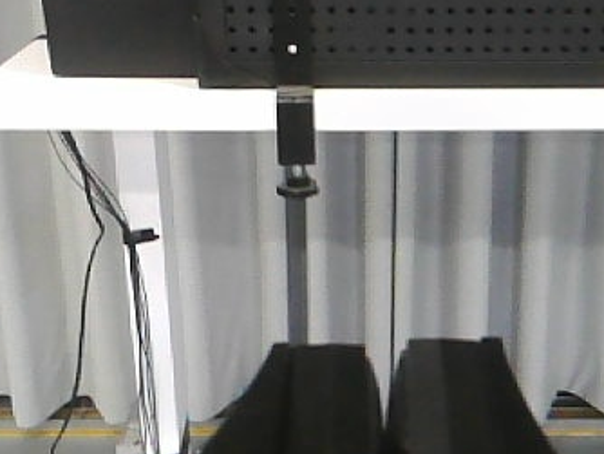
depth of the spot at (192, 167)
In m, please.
1.51

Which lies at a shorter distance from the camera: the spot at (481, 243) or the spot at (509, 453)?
spot at (509, 453)

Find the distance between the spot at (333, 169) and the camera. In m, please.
1.47

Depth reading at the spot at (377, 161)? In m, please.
1.45

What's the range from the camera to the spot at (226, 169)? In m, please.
1.52

